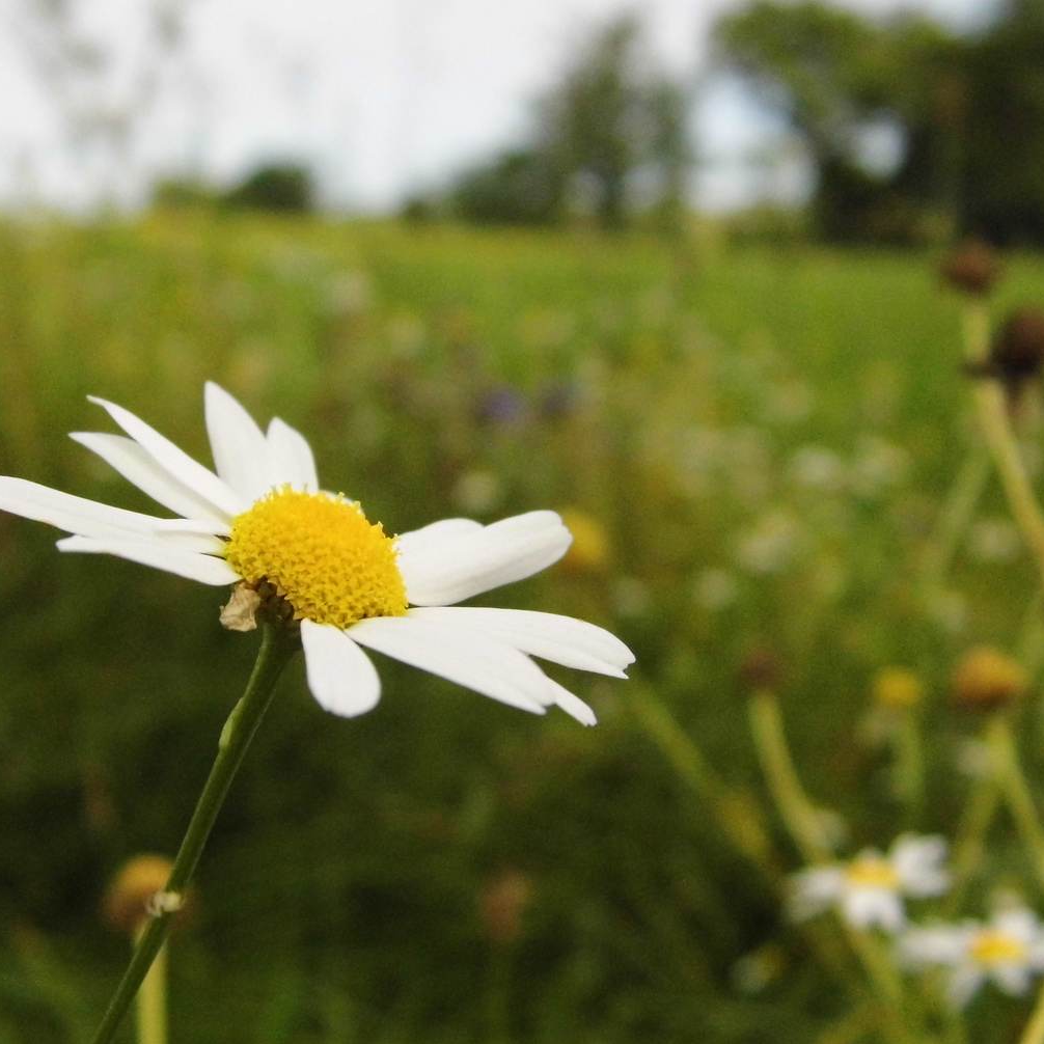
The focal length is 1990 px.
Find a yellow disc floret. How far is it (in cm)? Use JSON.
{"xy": [318, 557], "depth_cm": 11.4}
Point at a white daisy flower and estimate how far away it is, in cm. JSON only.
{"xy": [330, 562], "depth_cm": 11.5}
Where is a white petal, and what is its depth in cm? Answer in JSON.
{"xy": [86, 512], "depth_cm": 11.0}
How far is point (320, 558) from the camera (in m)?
0.114
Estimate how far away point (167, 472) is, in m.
0.119
